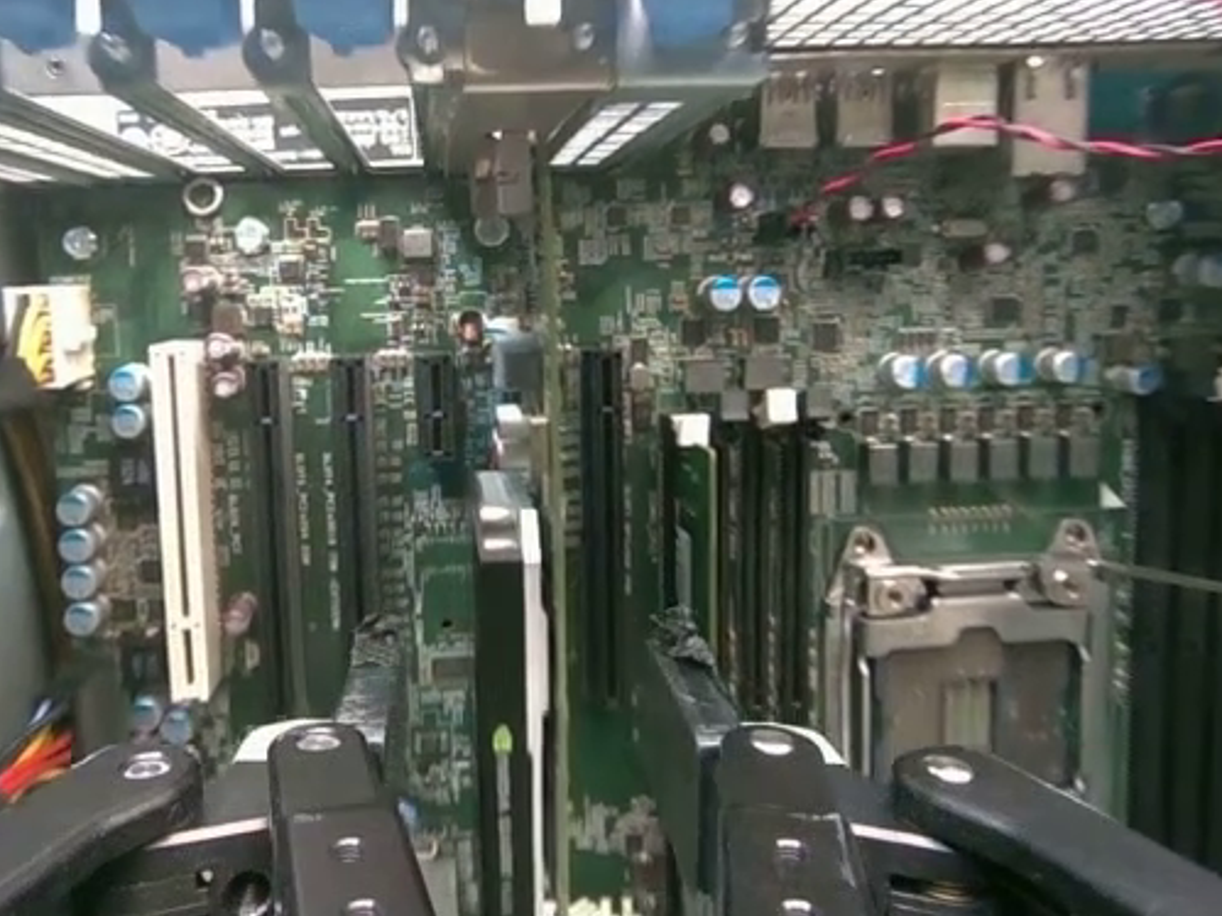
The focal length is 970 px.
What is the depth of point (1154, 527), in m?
0.248
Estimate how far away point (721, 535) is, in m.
0.242
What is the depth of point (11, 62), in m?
0.126
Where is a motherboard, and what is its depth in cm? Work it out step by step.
Position in the image: (811, 390)
Edges: (73, 596), (1131, 440)
Span in the image = sqrt((1131 - 73)**2 + (596 - 440)**2) = 1069 px
True span ~ 27.0 cm
Distance from the camera = focal length * true span / span in the image = 970 * 27.0 / 1069 = 24.5 cm
